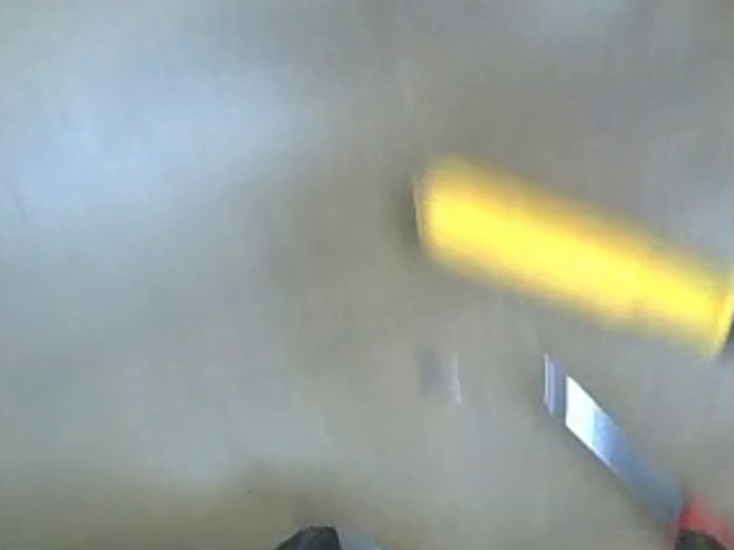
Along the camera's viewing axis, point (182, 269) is 10 inches out.
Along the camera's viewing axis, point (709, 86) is 10 inches out.
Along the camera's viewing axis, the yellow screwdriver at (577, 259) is 9 inches out.
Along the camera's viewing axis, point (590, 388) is 10 inches out.
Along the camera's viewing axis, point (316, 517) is 11 inches out.
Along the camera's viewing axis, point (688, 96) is 10 inches out.
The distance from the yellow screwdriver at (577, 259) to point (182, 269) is 4 inches.
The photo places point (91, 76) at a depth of 10 inches.
